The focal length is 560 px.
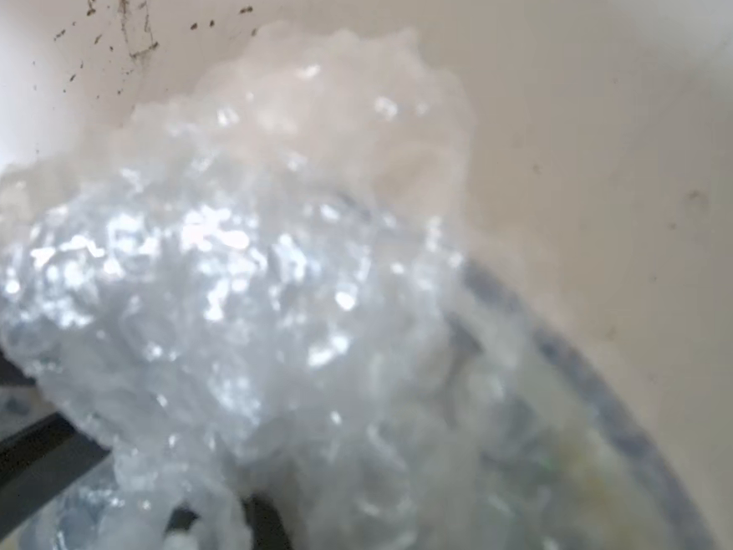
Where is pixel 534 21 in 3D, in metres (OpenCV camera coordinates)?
(0.028, -0.043, 0.110)

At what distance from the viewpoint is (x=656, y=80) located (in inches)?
4.09

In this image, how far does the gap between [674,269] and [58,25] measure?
0.18m

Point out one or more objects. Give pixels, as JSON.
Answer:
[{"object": "wrap", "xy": [557, 349]}]

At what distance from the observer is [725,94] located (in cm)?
10.1

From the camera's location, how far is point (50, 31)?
0.17m

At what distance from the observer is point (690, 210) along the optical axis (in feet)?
0.34

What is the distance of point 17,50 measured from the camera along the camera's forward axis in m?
0.17

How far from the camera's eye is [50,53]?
16.6 cm

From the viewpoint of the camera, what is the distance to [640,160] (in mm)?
105

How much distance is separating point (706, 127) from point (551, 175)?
21 mm

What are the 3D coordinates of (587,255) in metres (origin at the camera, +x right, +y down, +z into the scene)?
(0.035, -0.004, 0.109)

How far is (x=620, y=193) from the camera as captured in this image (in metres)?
0.11
